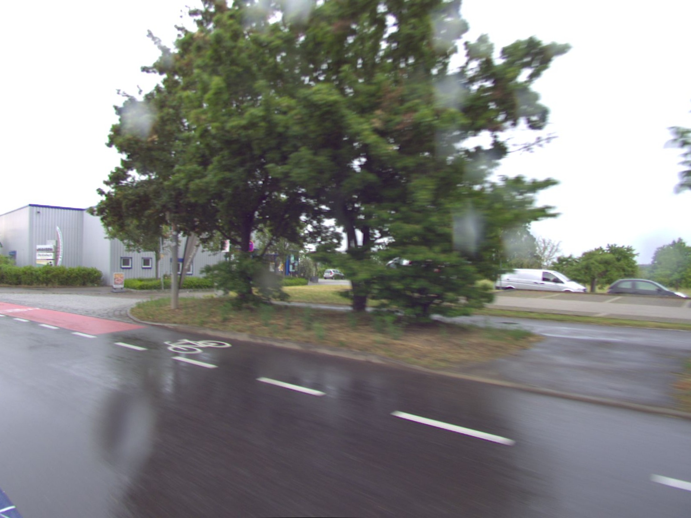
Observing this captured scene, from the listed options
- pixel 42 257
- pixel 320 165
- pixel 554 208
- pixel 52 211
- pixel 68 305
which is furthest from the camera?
pixel 52 211

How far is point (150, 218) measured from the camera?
11.6m

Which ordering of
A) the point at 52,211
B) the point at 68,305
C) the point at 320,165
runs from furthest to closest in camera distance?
1. the point at 52,211
2. the point at 68,305
3. the point at 320,165

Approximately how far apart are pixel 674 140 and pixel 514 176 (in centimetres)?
280

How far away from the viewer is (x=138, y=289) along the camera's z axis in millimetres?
25564

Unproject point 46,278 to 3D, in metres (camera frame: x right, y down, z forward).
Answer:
(-19.42, 1.25, 26.63)

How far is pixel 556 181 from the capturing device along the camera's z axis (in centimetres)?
810

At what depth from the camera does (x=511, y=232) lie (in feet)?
28.2

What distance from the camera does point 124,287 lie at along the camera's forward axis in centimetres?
2644

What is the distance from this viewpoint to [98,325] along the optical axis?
9493 millimetres

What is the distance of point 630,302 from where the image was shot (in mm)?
19547

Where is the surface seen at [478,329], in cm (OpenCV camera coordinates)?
(244, 126, 818)

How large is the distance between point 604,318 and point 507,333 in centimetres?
441

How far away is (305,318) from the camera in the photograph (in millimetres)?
9609

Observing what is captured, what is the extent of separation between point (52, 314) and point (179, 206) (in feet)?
15.6

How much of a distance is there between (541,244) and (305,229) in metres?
7.49

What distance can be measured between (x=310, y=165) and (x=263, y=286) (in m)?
4.23

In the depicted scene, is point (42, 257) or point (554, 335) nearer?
point (554, 335)

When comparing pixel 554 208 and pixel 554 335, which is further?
pixel 554 335

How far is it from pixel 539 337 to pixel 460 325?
4.48 feet

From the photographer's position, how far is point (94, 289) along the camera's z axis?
26.3m

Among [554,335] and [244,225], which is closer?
[554,335]

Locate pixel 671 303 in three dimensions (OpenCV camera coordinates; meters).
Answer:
(13.82, 1.82, 19.44)
